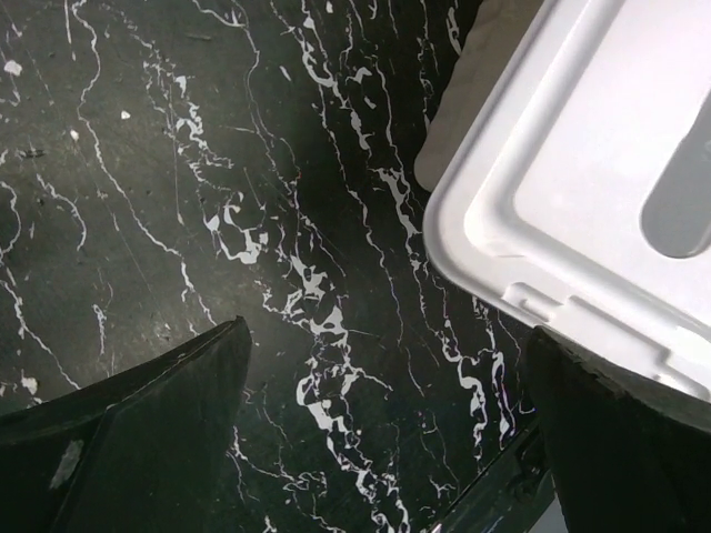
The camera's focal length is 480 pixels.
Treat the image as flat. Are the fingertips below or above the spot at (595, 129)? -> In the image, the fingertips are below the spot at (595, 129).
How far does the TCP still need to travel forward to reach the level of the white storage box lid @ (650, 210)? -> 8.2 cm in the pointing direction.
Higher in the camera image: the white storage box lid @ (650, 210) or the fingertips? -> In the camera image, the white storage box lid @ (650, 210) appears higher than the fingertips.
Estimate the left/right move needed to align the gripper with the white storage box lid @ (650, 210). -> 12.3 cm right, roughly.
